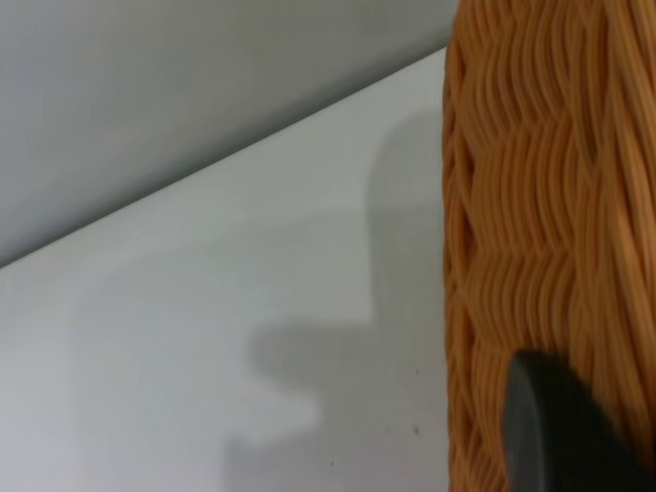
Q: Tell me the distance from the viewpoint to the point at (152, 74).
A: The camera is 29.1 cm from the point at (152, 74).
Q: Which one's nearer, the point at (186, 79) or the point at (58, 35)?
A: It's the point at (58, 35).
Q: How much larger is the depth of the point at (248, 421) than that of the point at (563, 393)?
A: I'd say 21.7 cm.
